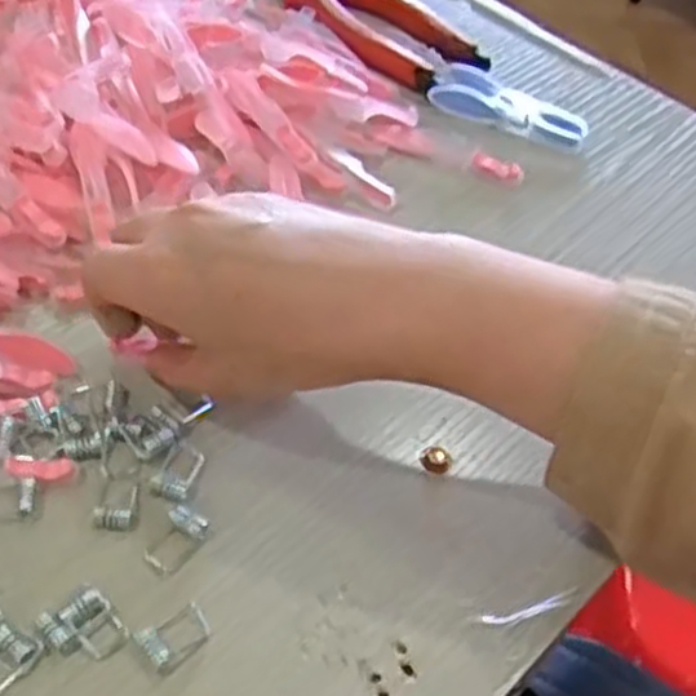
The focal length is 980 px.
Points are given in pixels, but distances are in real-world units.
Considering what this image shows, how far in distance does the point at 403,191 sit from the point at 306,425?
0.15m

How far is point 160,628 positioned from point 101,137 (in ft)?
0.73

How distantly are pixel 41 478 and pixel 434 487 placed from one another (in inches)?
5.65

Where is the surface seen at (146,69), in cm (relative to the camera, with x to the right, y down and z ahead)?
(-9.7, -13.4, 47.7)

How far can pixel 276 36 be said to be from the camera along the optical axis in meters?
0.52

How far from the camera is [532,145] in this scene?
1.642ft

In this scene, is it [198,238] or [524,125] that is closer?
[198,238]

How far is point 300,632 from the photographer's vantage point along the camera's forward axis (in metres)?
0.32

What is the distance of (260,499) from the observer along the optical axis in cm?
35.3

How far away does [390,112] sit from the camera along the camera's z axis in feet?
1.60

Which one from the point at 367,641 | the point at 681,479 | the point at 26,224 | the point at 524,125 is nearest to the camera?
the point at 681,479

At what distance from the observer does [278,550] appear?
341 mm

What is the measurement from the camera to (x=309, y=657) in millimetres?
319

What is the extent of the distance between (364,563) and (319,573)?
0.054ft

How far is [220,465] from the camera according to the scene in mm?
361

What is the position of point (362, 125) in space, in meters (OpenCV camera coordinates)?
(0.007, -0.108, 0.486)

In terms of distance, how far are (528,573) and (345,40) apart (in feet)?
1.01

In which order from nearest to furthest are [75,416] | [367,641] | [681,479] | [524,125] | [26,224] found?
[681,479] < [367,641] < [75,416] < [26,224] < [524,125]

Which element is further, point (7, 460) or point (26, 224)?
point (26, 224)

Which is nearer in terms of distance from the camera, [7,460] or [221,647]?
[221,647]

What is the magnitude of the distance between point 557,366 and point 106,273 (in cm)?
15.3

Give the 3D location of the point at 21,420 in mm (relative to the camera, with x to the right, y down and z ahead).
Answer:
(-122, 27, 359)

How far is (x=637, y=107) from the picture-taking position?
525mm
